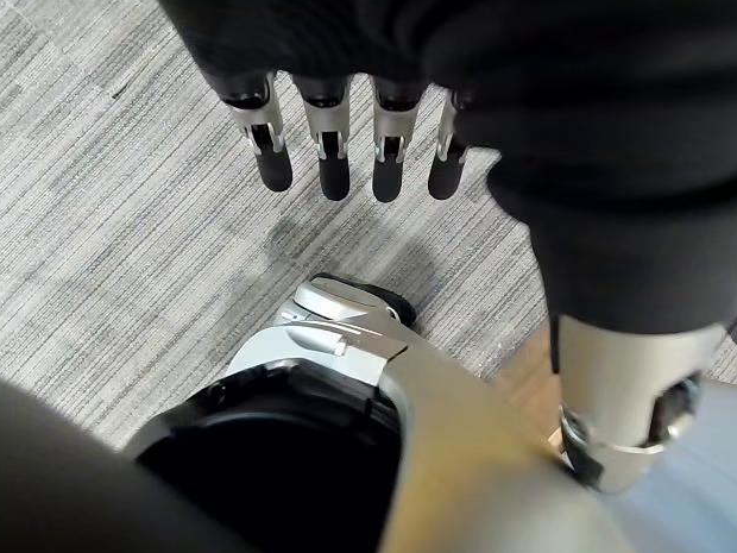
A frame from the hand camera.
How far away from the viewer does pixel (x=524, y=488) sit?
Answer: About 0.113 m.
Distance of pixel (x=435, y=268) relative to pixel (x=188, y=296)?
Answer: About 0.381 m.
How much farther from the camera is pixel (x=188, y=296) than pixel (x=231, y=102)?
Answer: About 0.413 m.
